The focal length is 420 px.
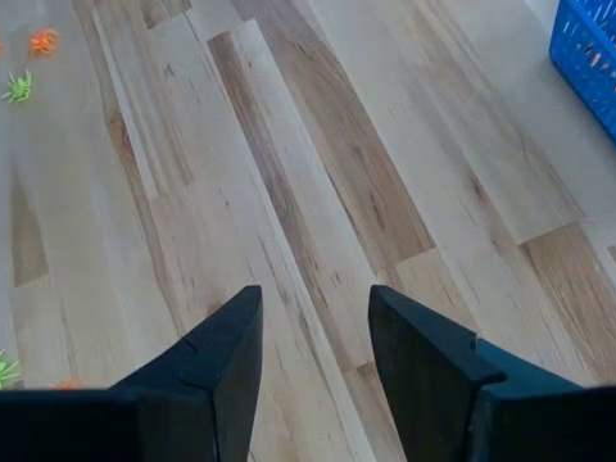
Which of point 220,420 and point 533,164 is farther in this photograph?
point 533,164

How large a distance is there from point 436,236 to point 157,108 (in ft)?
0.78

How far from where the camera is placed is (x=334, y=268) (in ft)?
0.92

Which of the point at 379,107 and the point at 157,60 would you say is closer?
the point at 379,107

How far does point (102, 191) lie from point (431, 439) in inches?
12.48

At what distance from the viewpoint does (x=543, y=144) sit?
28.0 cm

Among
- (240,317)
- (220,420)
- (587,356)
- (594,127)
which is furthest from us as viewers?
(594,127)

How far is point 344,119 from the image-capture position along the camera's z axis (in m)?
0.31

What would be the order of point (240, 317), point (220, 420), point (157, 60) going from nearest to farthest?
point (220, 420)
point (240, 317)
point (157, 60)

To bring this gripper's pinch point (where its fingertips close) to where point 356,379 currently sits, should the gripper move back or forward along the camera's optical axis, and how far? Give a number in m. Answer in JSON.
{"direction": "forward", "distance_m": 0.152}

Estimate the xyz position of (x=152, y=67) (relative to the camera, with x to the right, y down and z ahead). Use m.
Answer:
(-0.132, -0.138, 0.343)

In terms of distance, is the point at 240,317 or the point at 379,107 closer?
the point at 240,317

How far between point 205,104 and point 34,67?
0.18m

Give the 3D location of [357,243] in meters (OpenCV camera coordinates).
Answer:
(0.032, 0.008, 0.282)

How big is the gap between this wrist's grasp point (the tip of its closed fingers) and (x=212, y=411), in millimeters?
56

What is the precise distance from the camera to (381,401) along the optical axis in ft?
0.84

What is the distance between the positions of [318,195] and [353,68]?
0.10 m

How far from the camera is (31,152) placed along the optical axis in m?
0.34

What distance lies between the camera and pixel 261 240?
0.29 m

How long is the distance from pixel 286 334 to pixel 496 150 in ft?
0.60

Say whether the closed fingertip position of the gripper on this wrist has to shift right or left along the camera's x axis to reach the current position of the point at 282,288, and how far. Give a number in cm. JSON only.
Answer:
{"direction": "left", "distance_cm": 2.1}

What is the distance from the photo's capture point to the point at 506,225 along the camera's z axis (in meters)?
0.27

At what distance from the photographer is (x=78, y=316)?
299mm

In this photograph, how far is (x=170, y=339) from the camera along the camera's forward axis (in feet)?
0.94

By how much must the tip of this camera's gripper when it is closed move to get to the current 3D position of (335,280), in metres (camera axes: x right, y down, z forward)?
(0.014, 0.014, 0.169)

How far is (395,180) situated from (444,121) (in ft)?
0.18

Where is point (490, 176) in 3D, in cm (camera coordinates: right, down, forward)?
(11.9, -3.6, 28.0)
